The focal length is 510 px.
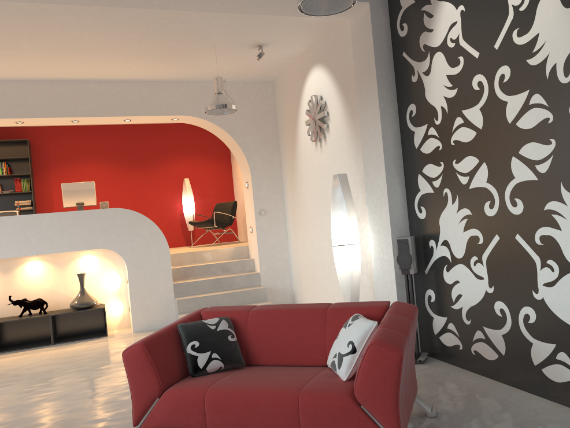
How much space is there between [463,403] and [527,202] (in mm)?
1438

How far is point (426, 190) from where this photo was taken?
14.8 feet

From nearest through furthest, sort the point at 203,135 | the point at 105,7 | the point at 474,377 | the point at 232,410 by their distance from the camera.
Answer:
the point at 232,410
the point at 474,377
the point at 105,7
the point at 203,135

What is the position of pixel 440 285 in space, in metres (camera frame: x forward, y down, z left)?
(4.43, 0.62, -1.35)

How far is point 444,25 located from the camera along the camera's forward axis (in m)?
4.11

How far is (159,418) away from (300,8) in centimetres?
275

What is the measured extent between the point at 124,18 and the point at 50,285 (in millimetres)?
3967

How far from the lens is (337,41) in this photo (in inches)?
230

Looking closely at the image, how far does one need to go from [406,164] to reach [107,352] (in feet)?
13.2

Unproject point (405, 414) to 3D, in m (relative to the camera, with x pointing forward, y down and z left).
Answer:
(2.89, 1.13, -0.68)

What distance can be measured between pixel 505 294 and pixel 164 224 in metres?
7.64

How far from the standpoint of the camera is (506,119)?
3.58 meters

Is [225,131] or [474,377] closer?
[474,377]

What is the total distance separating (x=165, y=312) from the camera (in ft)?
23.7

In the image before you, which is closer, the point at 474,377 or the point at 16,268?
the point at 474,377

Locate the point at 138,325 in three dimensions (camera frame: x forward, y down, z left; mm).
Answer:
(7101, 1550, 2031)

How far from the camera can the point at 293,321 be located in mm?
3598

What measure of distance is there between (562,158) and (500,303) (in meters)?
1.18

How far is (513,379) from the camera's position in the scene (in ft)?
12.2

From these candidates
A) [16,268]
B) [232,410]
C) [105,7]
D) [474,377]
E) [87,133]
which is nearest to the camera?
[232,410]

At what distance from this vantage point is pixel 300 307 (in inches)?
144

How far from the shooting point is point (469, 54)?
3875mm
